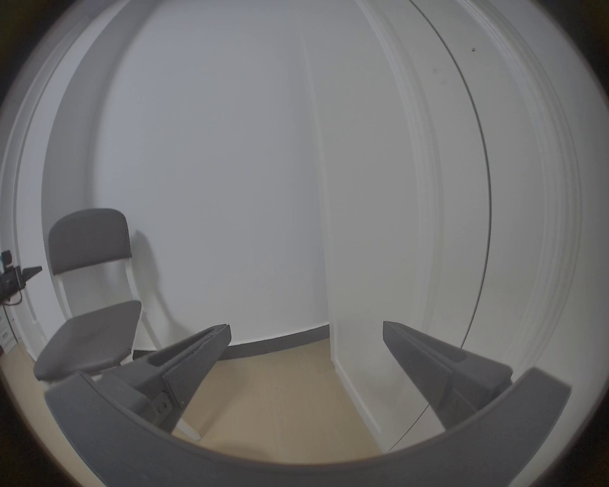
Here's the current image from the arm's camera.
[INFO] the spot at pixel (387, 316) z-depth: 22.8 centimetres
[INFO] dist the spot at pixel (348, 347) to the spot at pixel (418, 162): 43.3 centimetres
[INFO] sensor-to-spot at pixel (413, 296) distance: 17.7 centimetres
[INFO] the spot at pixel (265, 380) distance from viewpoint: 56.3 centimetres
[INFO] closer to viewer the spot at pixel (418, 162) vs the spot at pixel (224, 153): the spot at pixel (418, 162)
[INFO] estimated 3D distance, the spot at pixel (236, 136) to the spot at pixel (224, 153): 8.2 centimetres
